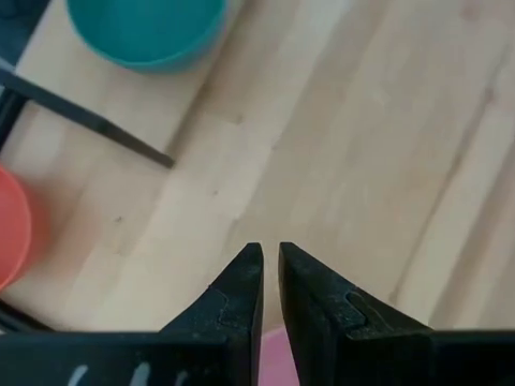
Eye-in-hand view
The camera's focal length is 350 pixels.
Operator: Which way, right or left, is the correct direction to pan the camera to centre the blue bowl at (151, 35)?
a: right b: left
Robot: b
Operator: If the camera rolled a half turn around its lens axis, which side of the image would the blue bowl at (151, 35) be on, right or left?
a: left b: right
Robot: b
